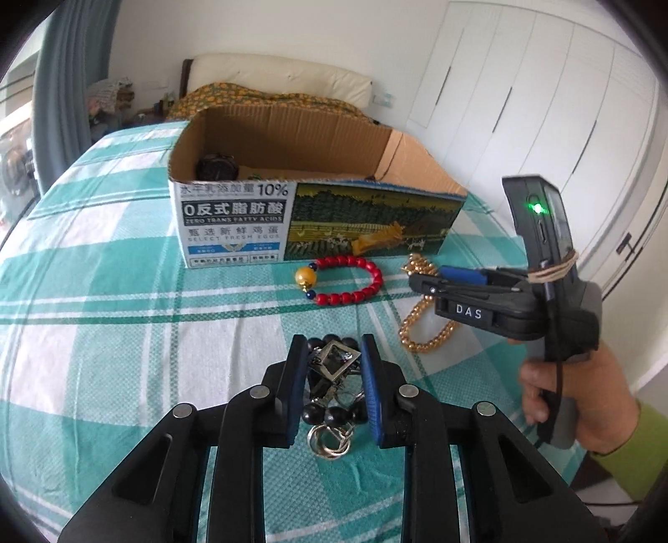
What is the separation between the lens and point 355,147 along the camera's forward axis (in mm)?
364

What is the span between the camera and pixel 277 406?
0.239ft

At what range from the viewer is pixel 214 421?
0.218 ft

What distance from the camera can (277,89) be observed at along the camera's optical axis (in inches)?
68.01

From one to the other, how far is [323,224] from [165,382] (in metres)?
0.168

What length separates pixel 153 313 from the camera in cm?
15.8

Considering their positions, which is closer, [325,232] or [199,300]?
[199,300]

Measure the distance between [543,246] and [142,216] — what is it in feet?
1.174

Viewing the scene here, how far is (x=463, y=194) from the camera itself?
0.821 ft

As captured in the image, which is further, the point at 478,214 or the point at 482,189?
the point at 482,189

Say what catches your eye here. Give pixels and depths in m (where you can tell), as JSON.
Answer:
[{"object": "teal checked cloth", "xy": [105, 293]}, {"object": "cardboard box", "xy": [292, 184], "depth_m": 0.171}]

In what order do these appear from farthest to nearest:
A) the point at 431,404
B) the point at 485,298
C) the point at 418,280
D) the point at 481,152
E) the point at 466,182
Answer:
the point at 466,182
the point at 481,152
the point at 418,280
the point at 485,298
the point at 431,404

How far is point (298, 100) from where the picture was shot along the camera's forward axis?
1765mm

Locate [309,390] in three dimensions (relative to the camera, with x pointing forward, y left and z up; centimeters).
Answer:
(11.2, 1.0, -5.3)

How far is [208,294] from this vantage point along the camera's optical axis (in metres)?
0.184

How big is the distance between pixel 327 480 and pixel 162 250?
0.225 m

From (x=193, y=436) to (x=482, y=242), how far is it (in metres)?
0.430

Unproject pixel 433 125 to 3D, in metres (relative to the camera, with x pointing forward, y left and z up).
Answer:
(2.219, -1.066, 1.586)
